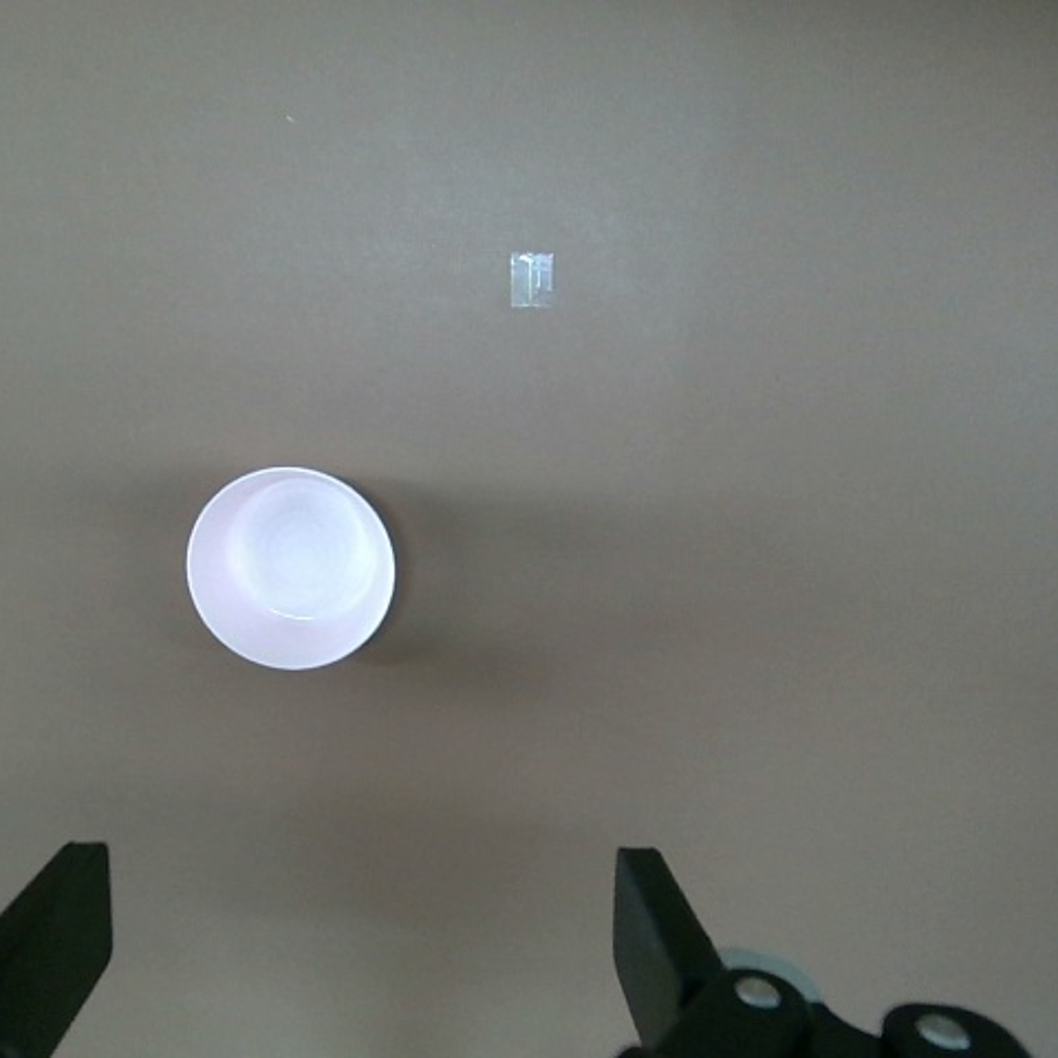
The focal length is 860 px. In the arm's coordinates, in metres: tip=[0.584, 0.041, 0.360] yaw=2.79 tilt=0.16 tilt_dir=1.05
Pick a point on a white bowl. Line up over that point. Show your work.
White bowl: pixel (289, 549)
Spot straight below the gripper: (420, 490)
Gap right in the image ~ -0.081 m
Gap up in the image ~ -0.036 m
Image right, in the arm's axes = (cos(yaw), sin(yaw)) = (cos(2.79), sin(2.79)) = (-0.939, 0.344)
Image up, in the arm's axes = (-sin(yaw), cos(yaw)) = (-0.344, -0.939)
Move = gap right * image right + gap up * image up = -0.081 * (-0.939, 0.344) + (-0.036) * (-0.344, -0.939) = (0.088, 0.006) m
Target = tip + move = (0.584, 0.041) + (0.088, 0.006) = (0.672, 0.047) m
Length of the move = sqrt(0.088**2 + 0.006**2) = 0.088 m
Lined up already (within 0.02 m)? 0.088 >= 0.02, so no
